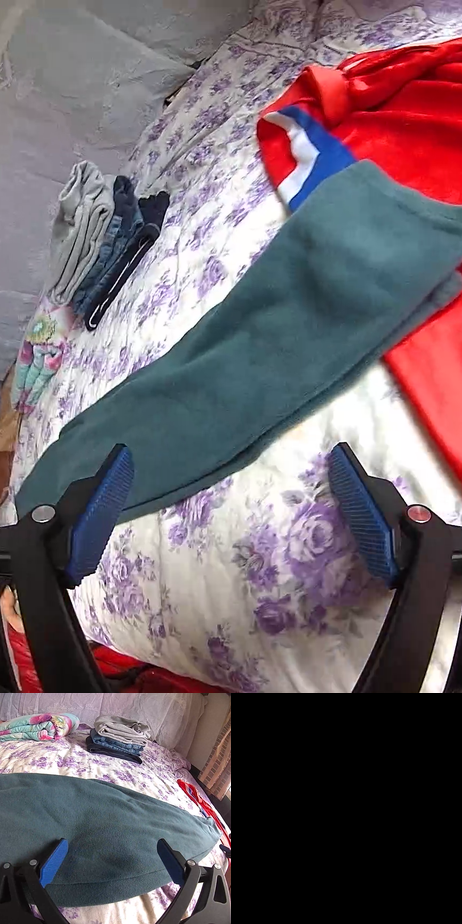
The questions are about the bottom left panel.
Operator: What depth would a depth sensor at the camera report for the spot at (x=51, y=868) (centimeters)?
Robot: 7 centimetres.
Operator: Work out how far the spot at (x=171, y=821) is from the camera's viewpoint. Report lengths in centimeters.
Robot: 19 centimetres.
Operator: The spot at (x=118, y=763) is how far from the camera (centimeters)?
Robot: 35 centimetres.
Operator: Please compare the spot at (x=77, y=830) and the spot at (x=126, y=716) and say which is nearer to the camera.
Robot: The spot at (x=77, y=830).
Operator: depth check: the spot at (x=38, y=759) beyond the spot at (x=108, y=862)? Yes or no?
Robot: Yes.
